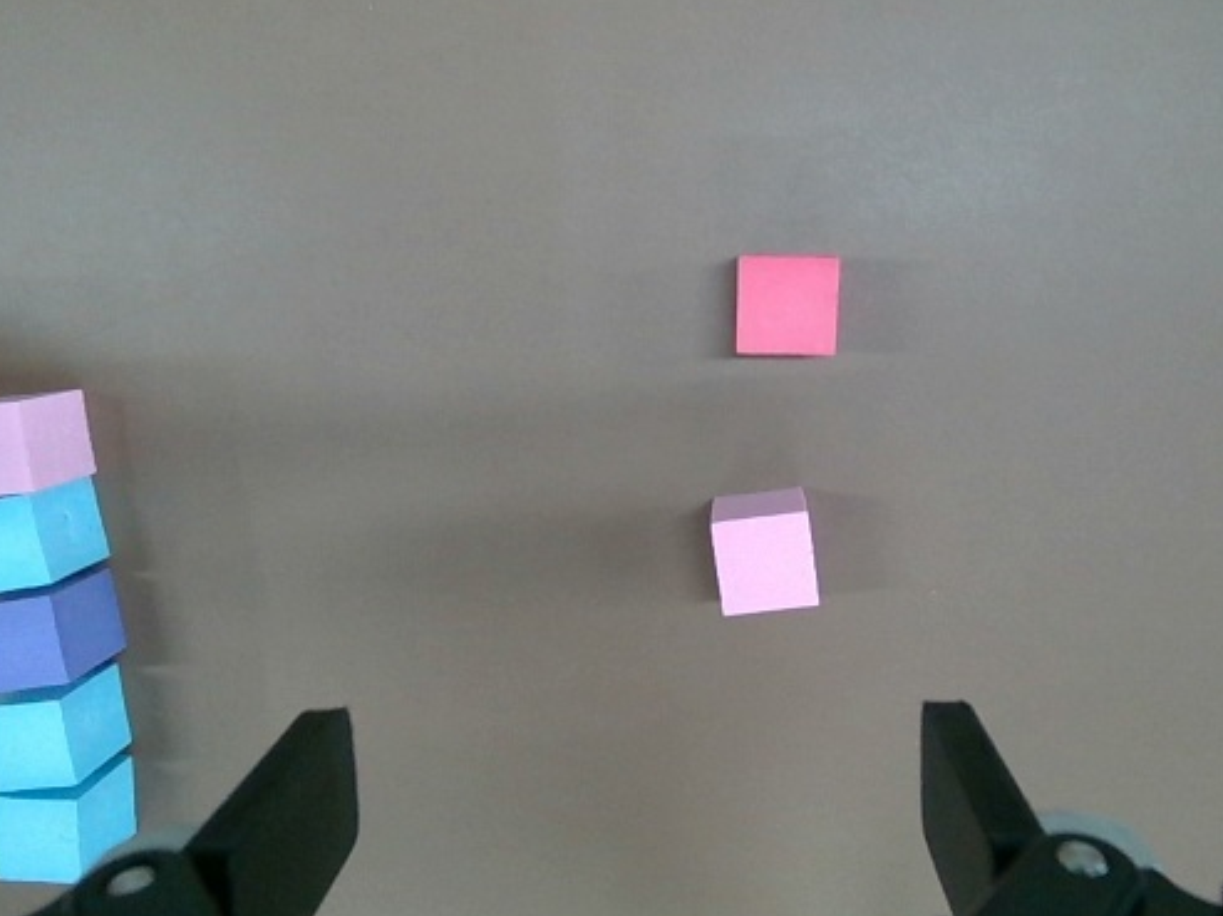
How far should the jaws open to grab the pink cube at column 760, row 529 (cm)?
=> Roughly 6.1 cm.
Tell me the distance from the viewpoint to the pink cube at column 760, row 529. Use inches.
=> About 23.1 in.
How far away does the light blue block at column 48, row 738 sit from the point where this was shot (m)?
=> That's 0.630 m.
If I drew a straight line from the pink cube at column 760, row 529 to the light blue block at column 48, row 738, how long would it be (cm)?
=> approx 49.3 cm
